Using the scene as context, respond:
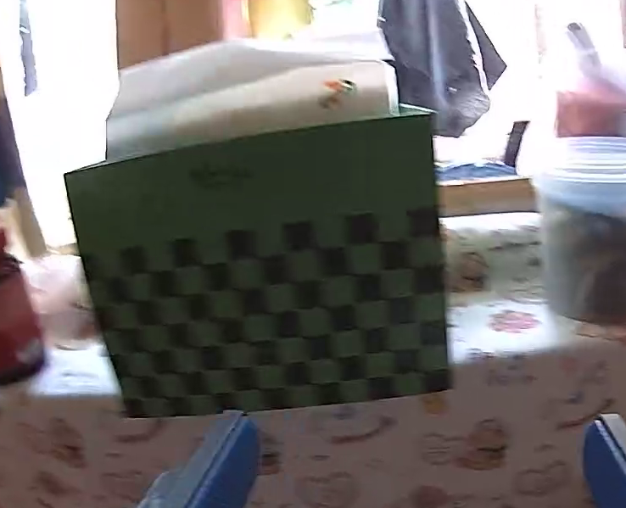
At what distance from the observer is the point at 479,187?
404 mm

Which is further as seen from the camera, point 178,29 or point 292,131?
point 178,29

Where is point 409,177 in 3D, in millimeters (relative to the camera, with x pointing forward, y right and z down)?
(213, 40, -32)

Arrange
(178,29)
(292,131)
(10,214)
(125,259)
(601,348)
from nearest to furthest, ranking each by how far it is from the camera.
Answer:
(292,131) < (125,259) < (601,348) < (10,214) < (178,29)

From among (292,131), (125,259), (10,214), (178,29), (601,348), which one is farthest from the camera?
(178,29)

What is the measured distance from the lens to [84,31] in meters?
0.427

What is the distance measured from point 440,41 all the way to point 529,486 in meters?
0.517

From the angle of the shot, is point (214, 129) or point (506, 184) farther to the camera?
point (506, 184)

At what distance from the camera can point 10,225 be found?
33.5 cm

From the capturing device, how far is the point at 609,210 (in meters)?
0.255

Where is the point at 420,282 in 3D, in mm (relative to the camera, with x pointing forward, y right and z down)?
(226, 47, 13)

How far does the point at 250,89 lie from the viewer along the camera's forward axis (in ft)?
0.799

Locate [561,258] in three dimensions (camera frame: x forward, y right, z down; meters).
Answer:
(0.285, 0.147, 0.002)

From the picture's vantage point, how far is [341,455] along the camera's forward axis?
28.5 centimetres

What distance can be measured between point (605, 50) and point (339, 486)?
1.422 feet

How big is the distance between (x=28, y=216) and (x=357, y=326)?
0.267 metres

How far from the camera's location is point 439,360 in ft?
0.780

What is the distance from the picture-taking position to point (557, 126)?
0.406 m

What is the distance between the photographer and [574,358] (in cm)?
25.7

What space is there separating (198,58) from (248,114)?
0.170 ft

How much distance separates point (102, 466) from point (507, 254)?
320 mm

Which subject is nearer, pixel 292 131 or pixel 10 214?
pixel 292 131

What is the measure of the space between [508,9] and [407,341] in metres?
0.687
